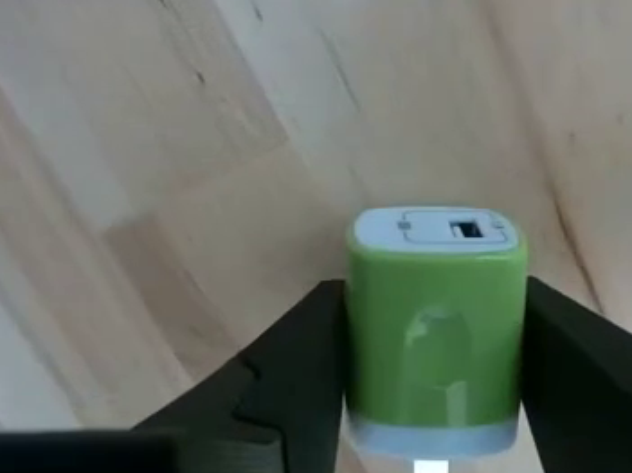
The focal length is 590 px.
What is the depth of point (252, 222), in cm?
11.5
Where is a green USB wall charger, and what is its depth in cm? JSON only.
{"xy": [438, 333], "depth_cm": 8.8}
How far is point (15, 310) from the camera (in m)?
0.121
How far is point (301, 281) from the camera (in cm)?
11.8
